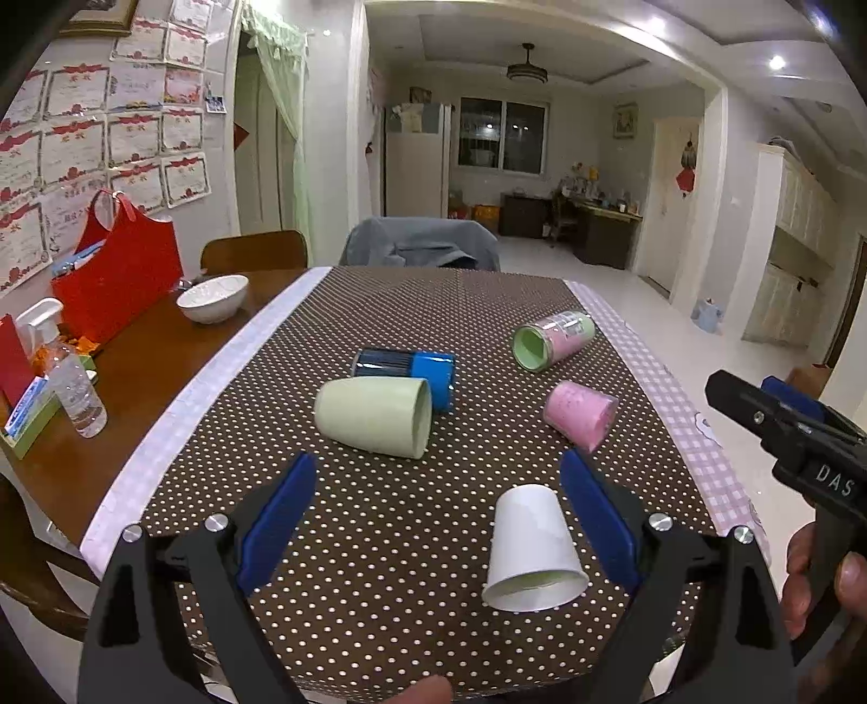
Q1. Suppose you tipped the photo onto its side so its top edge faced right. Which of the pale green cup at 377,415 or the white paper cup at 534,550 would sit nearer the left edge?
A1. the white paper cup

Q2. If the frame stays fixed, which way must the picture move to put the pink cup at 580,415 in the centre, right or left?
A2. left

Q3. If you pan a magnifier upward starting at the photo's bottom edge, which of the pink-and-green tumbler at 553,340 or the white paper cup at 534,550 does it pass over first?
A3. the white paper cup

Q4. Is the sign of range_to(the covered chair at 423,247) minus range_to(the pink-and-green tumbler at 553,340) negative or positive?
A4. positive

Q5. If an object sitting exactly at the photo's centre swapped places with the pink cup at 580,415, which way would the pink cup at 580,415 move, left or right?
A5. left

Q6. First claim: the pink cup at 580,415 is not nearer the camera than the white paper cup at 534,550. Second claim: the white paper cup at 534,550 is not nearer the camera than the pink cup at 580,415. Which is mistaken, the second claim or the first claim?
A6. the second claim

